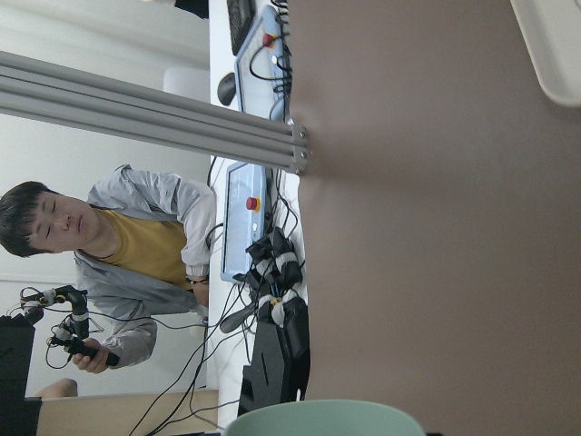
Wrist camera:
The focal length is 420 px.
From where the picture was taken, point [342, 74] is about 0.570 meters away.
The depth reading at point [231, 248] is 1.056 meters.
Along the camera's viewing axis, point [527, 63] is 0.339 meters out.
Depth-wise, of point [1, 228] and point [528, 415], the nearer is point [528, 415].
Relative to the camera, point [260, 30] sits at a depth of 1.018 meters.
